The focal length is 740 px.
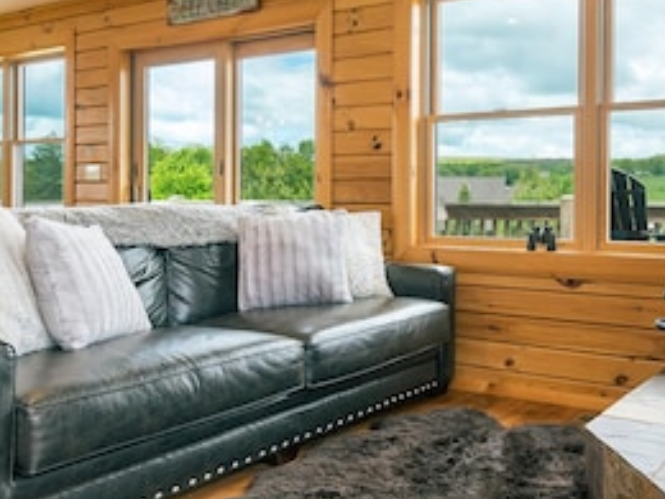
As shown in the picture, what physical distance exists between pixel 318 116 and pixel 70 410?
2.56m

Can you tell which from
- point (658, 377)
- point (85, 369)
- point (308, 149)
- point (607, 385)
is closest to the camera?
point (85, 369)

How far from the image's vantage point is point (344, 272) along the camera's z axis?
3.33 metres

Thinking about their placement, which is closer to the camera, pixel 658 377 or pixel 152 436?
pixel 152 436

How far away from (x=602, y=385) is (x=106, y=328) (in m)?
2.04

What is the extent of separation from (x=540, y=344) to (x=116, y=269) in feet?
6.12

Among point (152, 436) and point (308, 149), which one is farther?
point (308, 149)

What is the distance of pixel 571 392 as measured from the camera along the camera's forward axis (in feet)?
10.8

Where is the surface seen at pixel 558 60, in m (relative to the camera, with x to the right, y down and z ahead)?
(1.10, -0.92, 3.37)

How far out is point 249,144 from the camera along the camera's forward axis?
15.9ft

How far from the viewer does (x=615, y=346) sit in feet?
10.3

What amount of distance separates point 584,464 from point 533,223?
1410mm

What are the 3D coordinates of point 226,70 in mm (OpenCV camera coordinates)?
(-639, -1153, 4808)

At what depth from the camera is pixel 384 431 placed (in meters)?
2.89

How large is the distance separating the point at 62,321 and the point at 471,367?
76.5 inches

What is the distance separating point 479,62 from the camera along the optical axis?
3.68m

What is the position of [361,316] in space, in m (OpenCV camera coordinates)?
(0.14, 0.26, 3.02)

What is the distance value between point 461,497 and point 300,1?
3050 millimetres

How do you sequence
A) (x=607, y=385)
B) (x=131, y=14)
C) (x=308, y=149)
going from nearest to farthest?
1. (x=607, y=385)
2. (x=308, y=149)
3. (x=131, y=14)

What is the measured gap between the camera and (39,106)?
6226mm

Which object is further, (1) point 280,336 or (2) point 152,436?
(1) point 280,336

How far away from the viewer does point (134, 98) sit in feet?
17.8

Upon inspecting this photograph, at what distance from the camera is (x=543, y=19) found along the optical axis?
3.42 m
